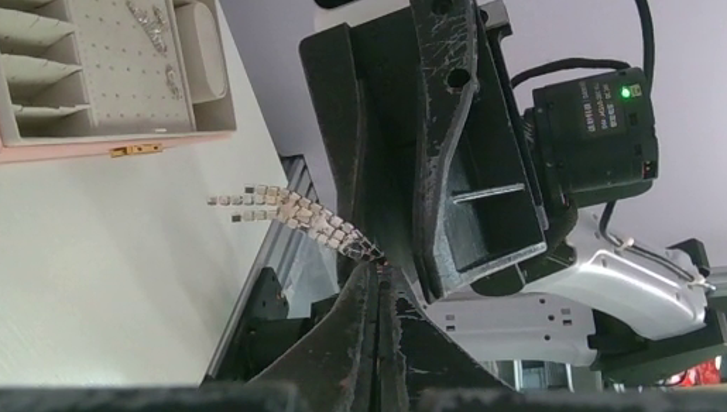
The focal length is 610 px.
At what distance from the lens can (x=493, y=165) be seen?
0.21 meters

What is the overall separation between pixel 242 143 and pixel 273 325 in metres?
0.21

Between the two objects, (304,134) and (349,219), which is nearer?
(349,219)

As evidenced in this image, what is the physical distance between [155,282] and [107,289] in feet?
0.19

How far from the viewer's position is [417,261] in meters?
0.16

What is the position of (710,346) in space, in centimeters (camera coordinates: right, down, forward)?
(27.2, 11.0, 46.4)

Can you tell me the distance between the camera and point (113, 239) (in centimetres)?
45.7

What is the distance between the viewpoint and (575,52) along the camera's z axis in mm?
720

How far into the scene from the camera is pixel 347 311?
10.9cm

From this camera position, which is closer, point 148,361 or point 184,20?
point 184,20

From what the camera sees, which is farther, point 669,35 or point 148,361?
point 669,35

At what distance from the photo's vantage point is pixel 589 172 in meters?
0.28

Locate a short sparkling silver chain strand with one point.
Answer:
(290, 213)

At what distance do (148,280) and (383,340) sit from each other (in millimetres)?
437

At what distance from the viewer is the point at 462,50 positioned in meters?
0.20

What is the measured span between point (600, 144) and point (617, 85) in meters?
0.03

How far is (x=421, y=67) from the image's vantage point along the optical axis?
0.20 meters

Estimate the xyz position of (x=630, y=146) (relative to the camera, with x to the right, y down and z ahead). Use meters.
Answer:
(0.122, -0.028, 0.273)
